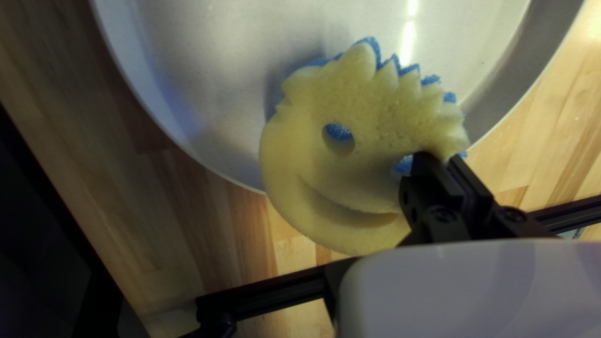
depth of the yellow-and-blue smiling-face sponge at (300, 162)
Measure in mm. Tell me briefly. Answer: About 158 millimeters from the camera.
Can you tell how far the pale grey round plate at (206, 75) is from the camera? Measure in mm. Answer in a sentence. Answer: It's roughly 177 millimeters from the lens.
how far away is point (456, 240) from the camera in this shot
Measure in mm. Answer in a sentence. Answer: I'd say 99 millimeters.
